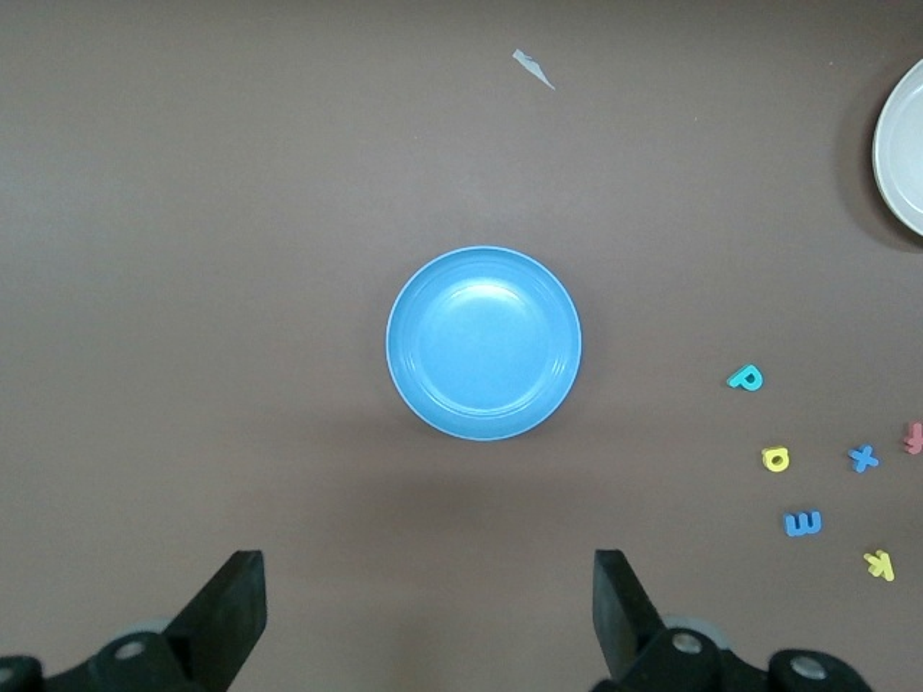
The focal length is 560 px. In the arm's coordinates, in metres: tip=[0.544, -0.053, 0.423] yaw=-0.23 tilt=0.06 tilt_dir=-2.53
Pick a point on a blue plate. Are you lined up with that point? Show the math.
Blue plate: at (482, 342)
Going straight down, the gripper lands at: (473, 357)
Offset right in the image ≈ 0.011 m
Offset up in the image ≈ 0.016 m
Image right, in the arm's axes = (cos(yaw), sin(yaw)) = (cos(-0.23), sin(-0.23)) = (0.974, -0.228)
Image up, in the arm's axes = (-sin(yaw), cos(yaw)) = (0.228, 0.974)
Move = offset right × image right + offset up × image up = 0.011 × (0.974, -0.228) + 0.016 × (0.228, 0.974) = (0.014, 0.013) m
New position = tip + move = (0.544, -0.053) + (0.014, 0.013) = (0.558, -0.040) m
Length of the move = √(0.014² + 0.013²) = 0.019 m
Lined up (within 0.02 m)? 0.019 < 0.02, so yes
